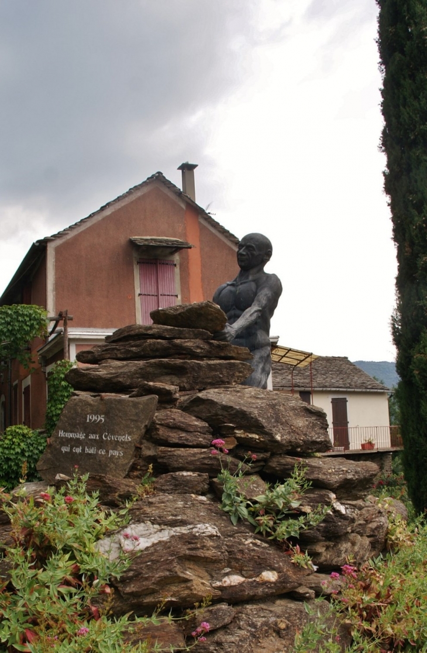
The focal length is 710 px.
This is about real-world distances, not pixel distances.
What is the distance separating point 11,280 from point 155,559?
20747mm

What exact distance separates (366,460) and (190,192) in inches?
511

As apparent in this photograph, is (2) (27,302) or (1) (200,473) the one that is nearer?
(1) (200,473)

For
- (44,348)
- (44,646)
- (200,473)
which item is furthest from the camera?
(44,348)

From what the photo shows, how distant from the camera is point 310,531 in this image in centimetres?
521

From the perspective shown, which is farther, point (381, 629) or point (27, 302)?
point (27, 302)

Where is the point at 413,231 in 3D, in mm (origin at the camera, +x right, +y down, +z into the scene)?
(2736, -1306, 9773)

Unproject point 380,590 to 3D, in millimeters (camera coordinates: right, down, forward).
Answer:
(1200, 1891, 5125)

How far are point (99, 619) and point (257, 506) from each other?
152 cm

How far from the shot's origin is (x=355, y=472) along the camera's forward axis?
5895 millimetres

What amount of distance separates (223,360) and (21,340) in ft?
46.2

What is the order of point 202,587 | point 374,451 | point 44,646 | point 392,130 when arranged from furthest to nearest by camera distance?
point 374,451 > point 392,130 > point 202,587 > point 44,646

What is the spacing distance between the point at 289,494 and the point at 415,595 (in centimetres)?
122

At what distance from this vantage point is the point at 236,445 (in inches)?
224

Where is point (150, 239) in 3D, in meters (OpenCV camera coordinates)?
(-1.91, -2.64, 21.64)

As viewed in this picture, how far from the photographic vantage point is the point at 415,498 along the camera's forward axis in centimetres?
961

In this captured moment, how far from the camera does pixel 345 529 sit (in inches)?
214

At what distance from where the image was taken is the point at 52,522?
436 cm

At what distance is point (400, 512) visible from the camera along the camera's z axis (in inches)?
287

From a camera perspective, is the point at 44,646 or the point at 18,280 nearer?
the point at 44,646

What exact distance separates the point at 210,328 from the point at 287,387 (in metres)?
24.2

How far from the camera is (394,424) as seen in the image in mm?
36750

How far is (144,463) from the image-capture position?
5.44 meters
